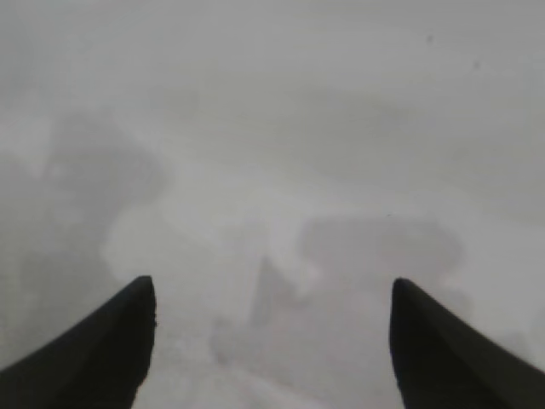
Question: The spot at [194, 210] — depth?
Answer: I'd say 11.1 in.

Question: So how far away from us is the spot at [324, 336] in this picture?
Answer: The camera is 9.7 in from the spot at [324, 336].

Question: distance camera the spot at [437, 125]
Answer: Close to 10.2 in.

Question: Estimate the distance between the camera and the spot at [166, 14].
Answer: It's roughly 12.8 in from the lens.

